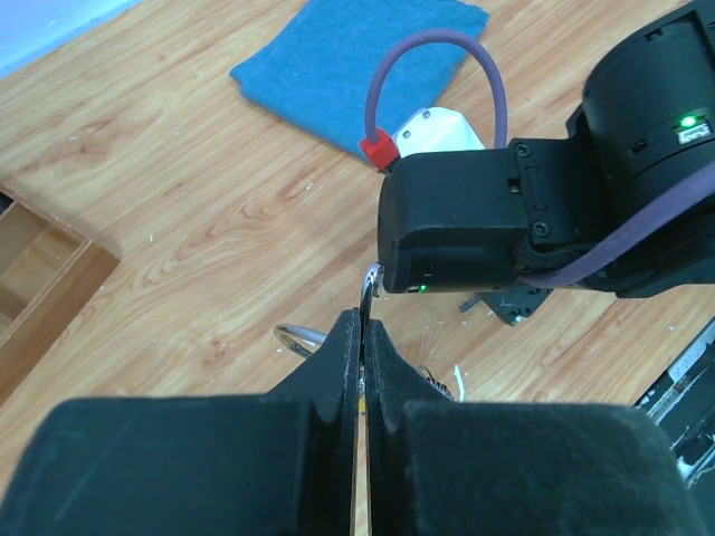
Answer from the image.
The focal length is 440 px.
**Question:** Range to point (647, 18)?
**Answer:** 52.5 centimetres, roughly.

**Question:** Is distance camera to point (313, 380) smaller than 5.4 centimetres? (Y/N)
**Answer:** N.

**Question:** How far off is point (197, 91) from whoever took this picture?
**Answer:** It's 49.3 centimetres away.

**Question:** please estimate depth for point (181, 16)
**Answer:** The depth is 53.3 centimetres.

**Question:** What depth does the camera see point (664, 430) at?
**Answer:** Approximately 36.4 centimetres.

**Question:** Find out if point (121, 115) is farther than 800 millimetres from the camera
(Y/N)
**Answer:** N.

